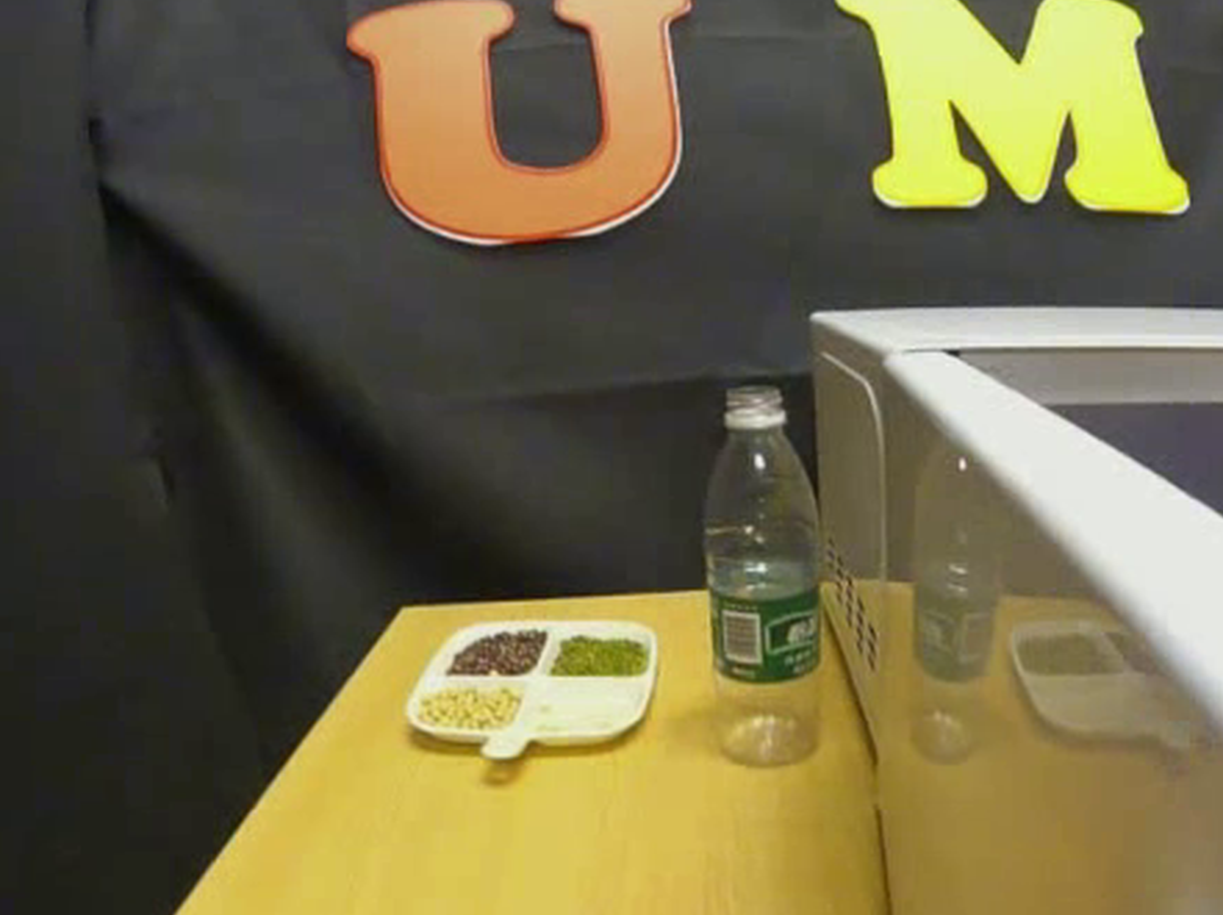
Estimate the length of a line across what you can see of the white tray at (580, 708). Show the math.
Real size ≈ 15.1 cm
Edges: (421, 677), (653, 687)
Apparent size = sqrt((653 - 421)^2 + (687 - 677)^2) = 232 px
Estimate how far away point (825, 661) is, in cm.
54.7
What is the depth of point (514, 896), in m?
0.368
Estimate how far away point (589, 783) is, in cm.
45.7
